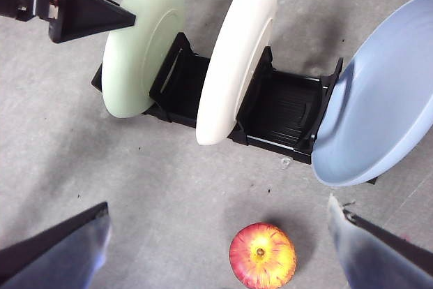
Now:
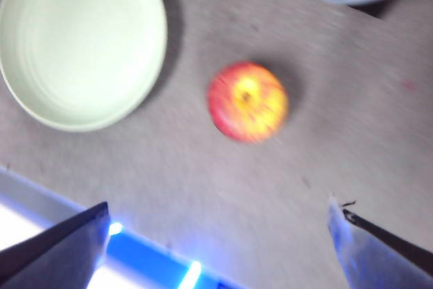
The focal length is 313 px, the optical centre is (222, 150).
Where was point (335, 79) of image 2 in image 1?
hidden
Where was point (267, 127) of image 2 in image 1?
[277, 278]
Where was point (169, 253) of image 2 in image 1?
out of view
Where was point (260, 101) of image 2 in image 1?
[271, 256]
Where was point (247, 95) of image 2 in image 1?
[261, 250]
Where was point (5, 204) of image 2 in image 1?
out of view
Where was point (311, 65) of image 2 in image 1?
[318, 221]
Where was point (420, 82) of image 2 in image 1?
[416, 237]
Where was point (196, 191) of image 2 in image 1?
out of view
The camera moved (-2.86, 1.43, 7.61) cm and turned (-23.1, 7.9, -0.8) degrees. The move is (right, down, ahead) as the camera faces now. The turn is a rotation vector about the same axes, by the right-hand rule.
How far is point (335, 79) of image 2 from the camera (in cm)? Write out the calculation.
Same point in image 1: hidden, so can't triangulate
Depth ≈ 31.4 cm
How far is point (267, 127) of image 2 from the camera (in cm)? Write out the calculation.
Same point in image 1: (277, 278)
Lens distortion: small
With the camera's turn undone = (277, 278) rotated by (23.1, -7.9, 0.8) degrees = (230, 145)
Disparity in x = 230 − 267 = -37 px
Pixels from centre = 230 − 222 = 8 px
Depth = (focal length × move right − pixels from centre × move ahead) ÷ disparity = (313 × (-2.86) − 8 × 7.61) ÷ (-37) = (-895.18 − 60.88) ÷ (-37) = -956.06 ÷ (-37) = 25.8 cm
